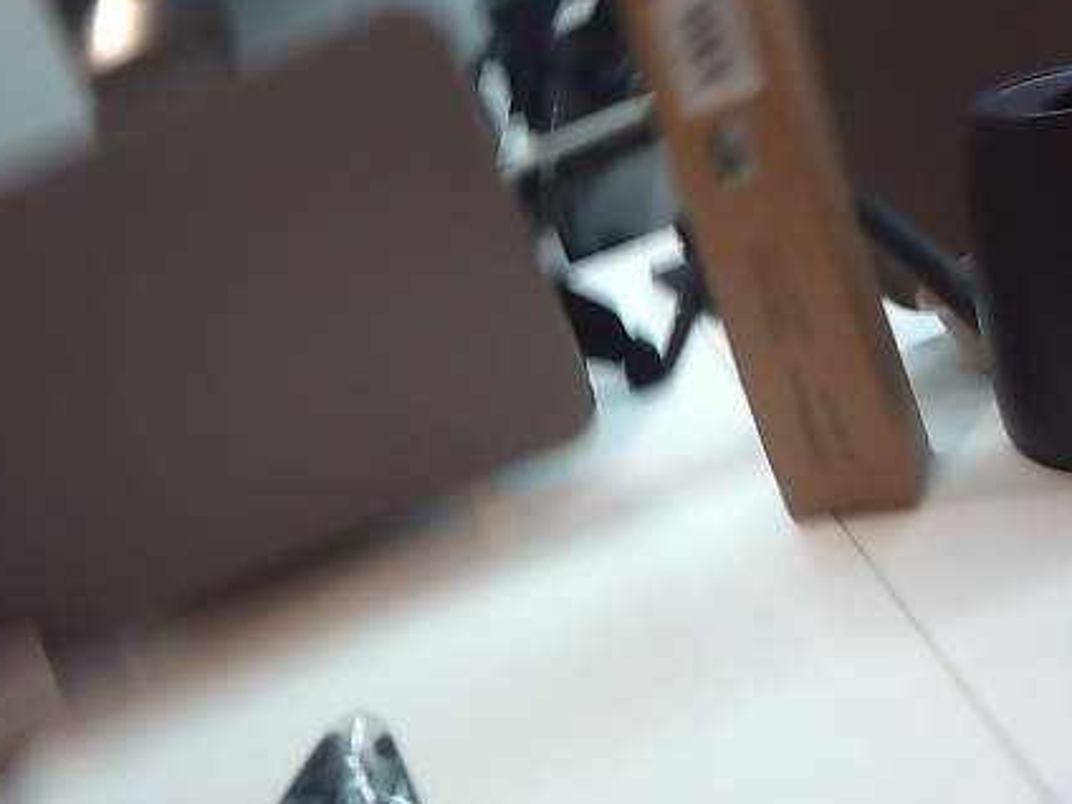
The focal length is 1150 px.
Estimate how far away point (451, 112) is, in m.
0.742
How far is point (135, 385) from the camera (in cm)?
78.5
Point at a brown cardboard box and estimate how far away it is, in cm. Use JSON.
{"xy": [716, 26], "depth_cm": 54.6}
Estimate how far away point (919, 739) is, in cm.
41.8
